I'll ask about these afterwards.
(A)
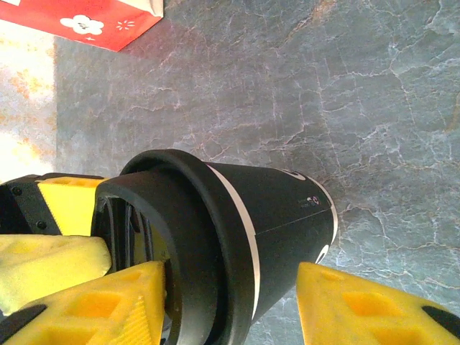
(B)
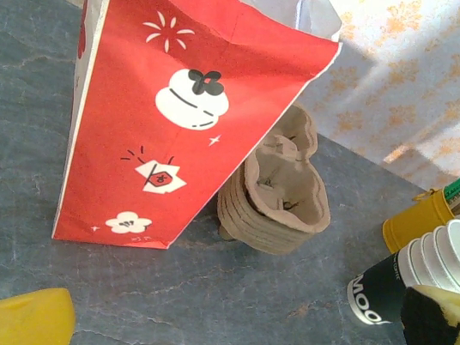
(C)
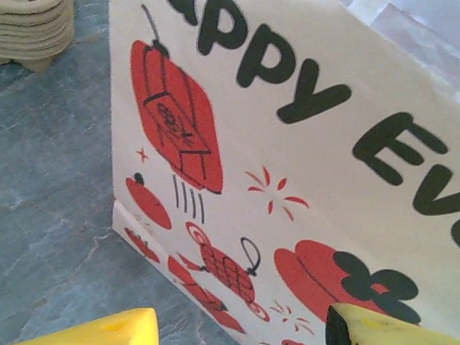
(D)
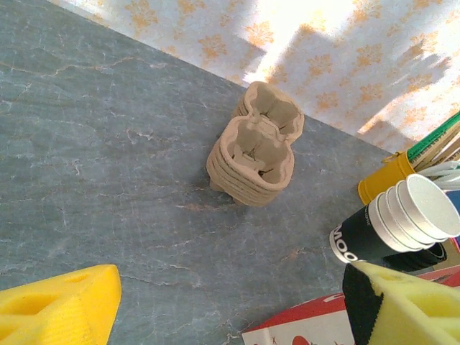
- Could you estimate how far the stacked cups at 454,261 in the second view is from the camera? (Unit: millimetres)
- 323 mm
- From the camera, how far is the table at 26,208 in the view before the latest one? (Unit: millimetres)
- 284 mm
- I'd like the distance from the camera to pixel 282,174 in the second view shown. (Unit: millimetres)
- 395 mm
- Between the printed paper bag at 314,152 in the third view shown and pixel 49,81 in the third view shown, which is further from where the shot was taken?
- pixel 49,81 in the third view shown
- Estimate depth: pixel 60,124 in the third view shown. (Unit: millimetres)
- 327 mm
